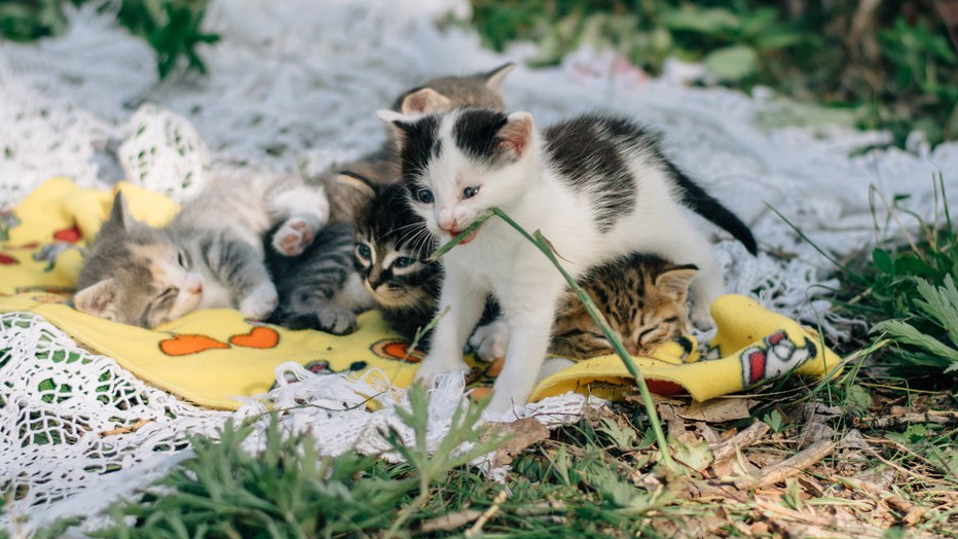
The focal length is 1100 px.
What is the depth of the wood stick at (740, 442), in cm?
228.9
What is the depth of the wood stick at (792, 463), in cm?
221.1
